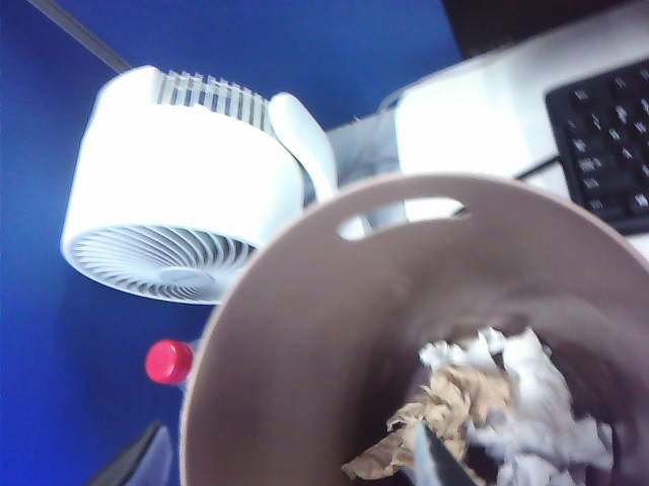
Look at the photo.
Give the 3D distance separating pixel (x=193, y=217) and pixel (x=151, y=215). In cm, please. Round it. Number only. 3
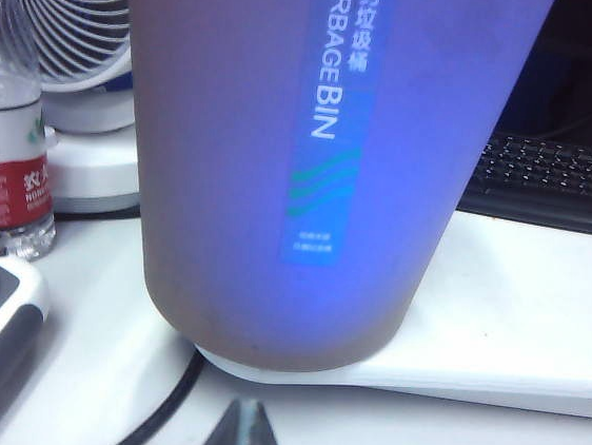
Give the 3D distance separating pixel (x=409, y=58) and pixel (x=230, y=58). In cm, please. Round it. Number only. 6
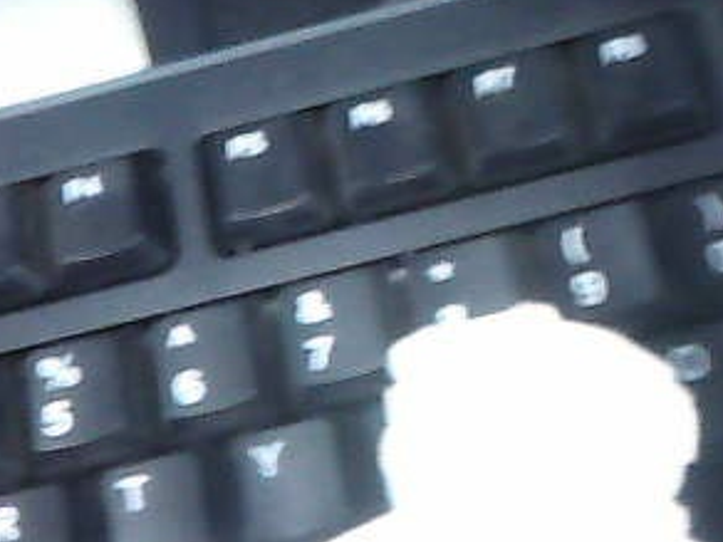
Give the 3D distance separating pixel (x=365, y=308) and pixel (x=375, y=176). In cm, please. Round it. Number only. 2
